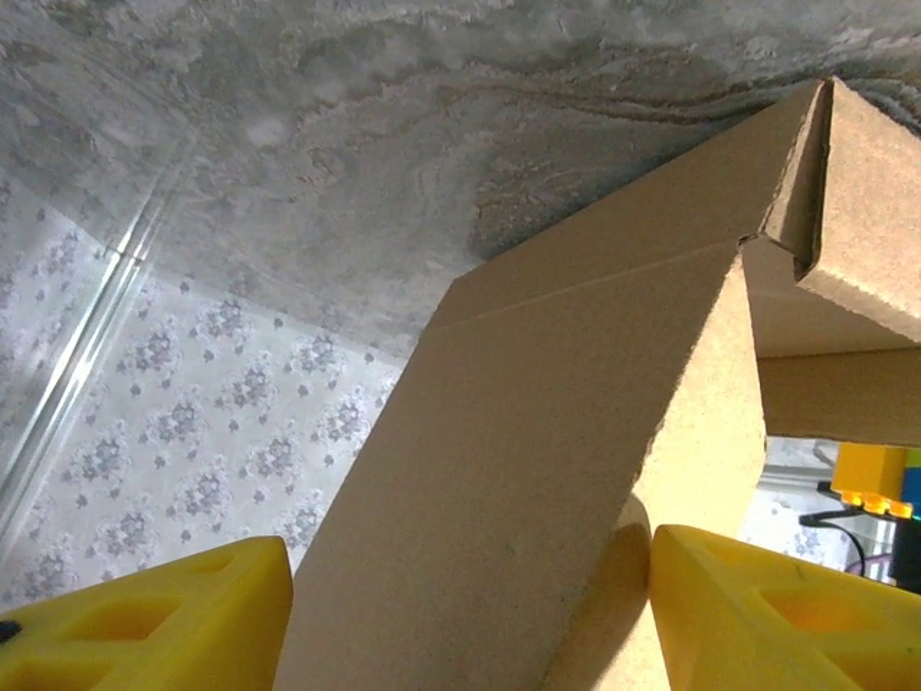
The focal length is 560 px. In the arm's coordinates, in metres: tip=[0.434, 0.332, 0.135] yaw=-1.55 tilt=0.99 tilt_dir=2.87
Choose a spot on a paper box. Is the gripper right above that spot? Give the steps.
Paper box: at (576, 403)
Where the gripper would land: (676, 18)
Offset right in the picture ~ 0.011 m (measured parallel to the ground, though from here the point appears left of the landing spot)
Offset up in the picture ~ -0.024 m
Picture right, in the arm's axes = (cos(yaw), sin(yaw)) = (cos(-1.55), sin(-1.55)) = (0.021, -1.000)
Picture up, in the arm's axes = (-sin(yaw), cos(yaw)) = (1.000, 0.021)
Move = offset right * picture right + offset up * picture up = 0.011 * (0.021, -1.000) + (-0.024) * (1.000, 0.021) = (-0.024, -0.012) m
Target = tip + move = (0.434, 0.332) + (-0.024, -0.012) = (0.410, 0.320) m
Length of the move = sqrt((-0.024)**2 + (-0.012)**2) = 0.027 m
Lined up (within 0.02 m)? 0.027 >= 0.02, so no
